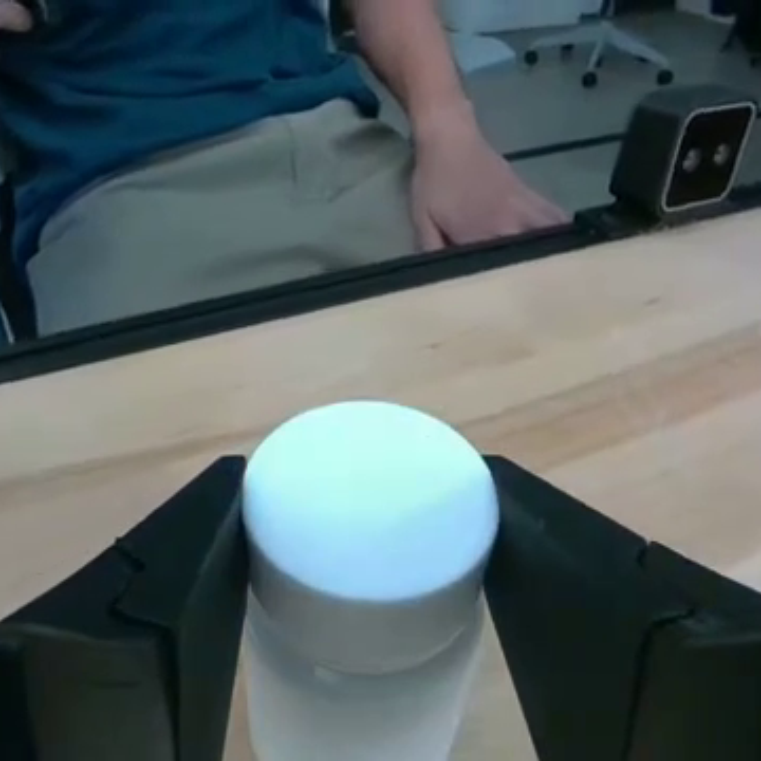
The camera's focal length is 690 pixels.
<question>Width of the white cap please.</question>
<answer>about 0.031 m</answer>
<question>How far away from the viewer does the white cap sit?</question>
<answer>about 0.095 m</answer>
